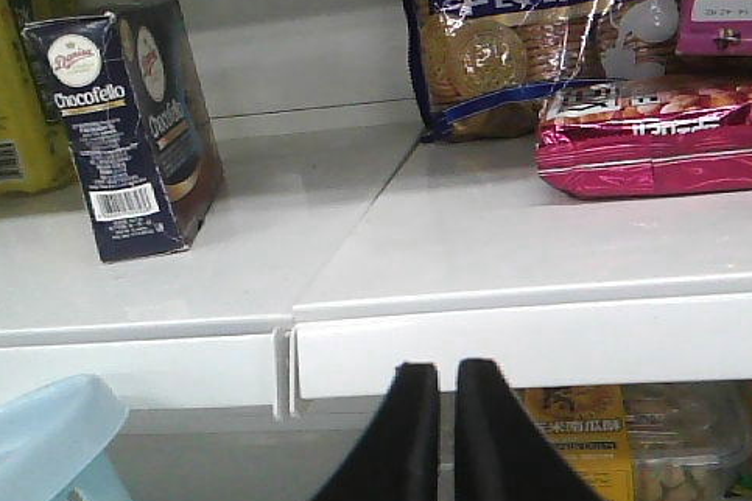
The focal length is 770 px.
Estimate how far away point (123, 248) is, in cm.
39.2
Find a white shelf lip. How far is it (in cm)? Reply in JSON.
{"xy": [598, 332], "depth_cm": 26.7}
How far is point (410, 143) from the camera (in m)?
0.555
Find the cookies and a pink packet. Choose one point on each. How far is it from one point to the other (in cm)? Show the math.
Cookies: at (123, 128), depth: about 36.9 cm
Pink packet: at (676, 134), depth: about 33.7 cm
Difference in the image plane: about 25.5 cm
Depth difference = 36.9 - 33.7 = 3.2 cm
Distance = sqrt(difference in the image plane^2 + depth difference^2) = sqrt(25.5^2 + 3.2^2) = 25.7 cm
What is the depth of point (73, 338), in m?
0.328
